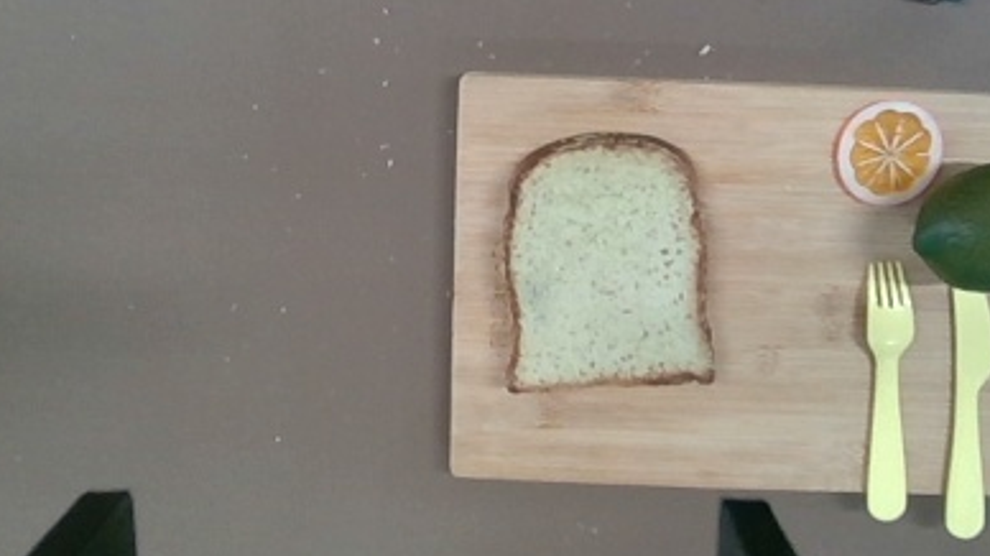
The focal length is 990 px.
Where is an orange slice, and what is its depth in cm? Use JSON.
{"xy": [889, 146], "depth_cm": 52.9}
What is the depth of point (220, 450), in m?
0.596
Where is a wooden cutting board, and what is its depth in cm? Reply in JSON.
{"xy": [782, 424], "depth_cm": 56.9}
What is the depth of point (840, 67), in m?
0.539
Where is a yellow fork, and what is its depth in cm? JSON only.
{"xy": [889, 322], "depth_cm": 54.3}
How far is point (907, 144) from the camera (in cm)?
52.8
